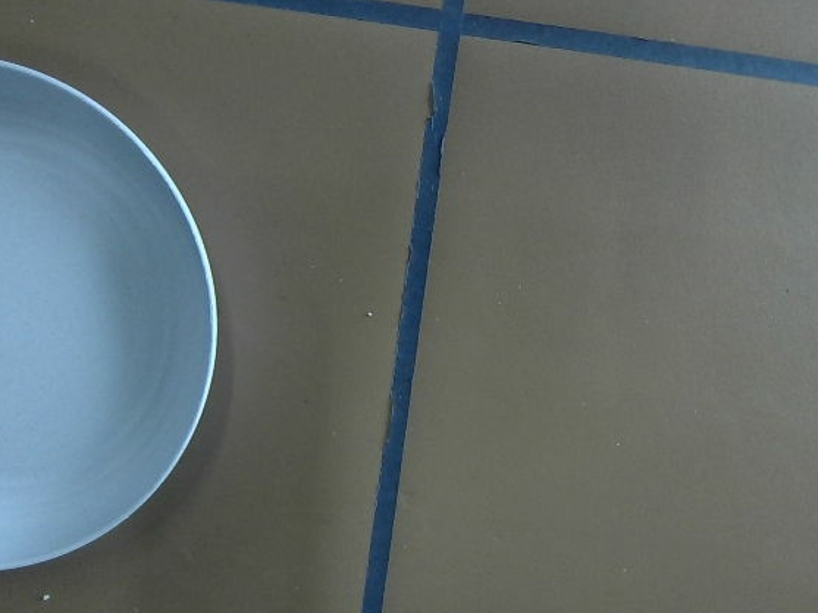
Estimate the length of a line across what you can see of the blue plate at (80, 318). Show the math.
Real span ~ 18.9 cm
Edge pixels: (104, 109), (104, 534)
Apparent span = 534 - 109 = 425 px
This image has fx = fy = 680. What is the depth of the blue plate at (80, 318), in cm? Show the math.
Distance from the camera = focal length * real span / apparent span = 680 * 18.9 / 425 = 30.2 cm
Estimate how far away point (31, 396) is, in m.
0.32
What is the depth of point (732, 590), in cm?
34.4
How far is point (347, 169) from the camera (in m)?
0.32
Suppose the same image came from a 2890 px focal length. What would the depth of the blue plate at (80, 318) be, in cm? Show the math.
Distance from the camera = focal length * real span / apparent span = 2890 * 18.9 / 425 = 128.5 cm
